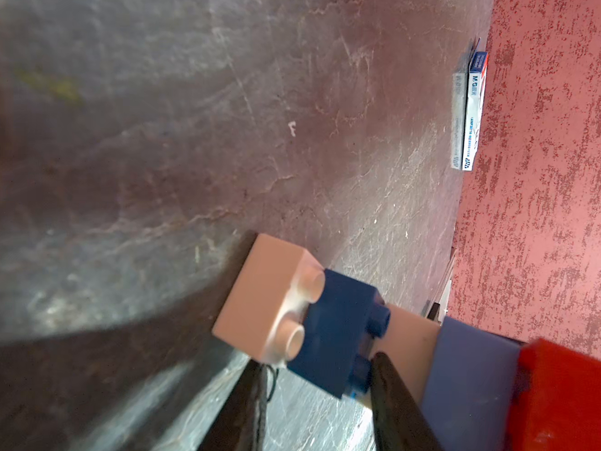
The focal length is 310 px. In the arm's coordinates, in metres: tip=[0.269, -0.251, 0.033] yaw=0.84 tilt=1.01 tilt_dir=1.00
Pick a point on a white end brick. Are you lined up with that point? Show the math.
White end brick: at (261, 302)
Where the gripper would land, going straight down: (317, 370)
Offset right in the image ≈ -0.007 m
Offset up in the image ≈ 0.022 m
Image right, in the arm's axes = (cos(yaw), sin(yaw)) = (cos(0.84), sin(0.84)) = (0.667, 0.745)
Image up, in the arm's axes = (-sin(yaw), cos(yaw)) = (-0.745, 0.667)
Move = offset right × image right + offset up × image up = -0.007 × (0.667, 0.745) + 0.022 × (-0.745, 0.667) = (-0.021, 0.009) m
New position = tip + move = (0.269, -0.251) + (-0.021, 0.009) = (0.248, -0.242) m
Distance to move = √((-0.021)² + 0.009²) = 0.023 m
Lined up (within 0.02 m)? 0.023 ≥ 0.02, so no
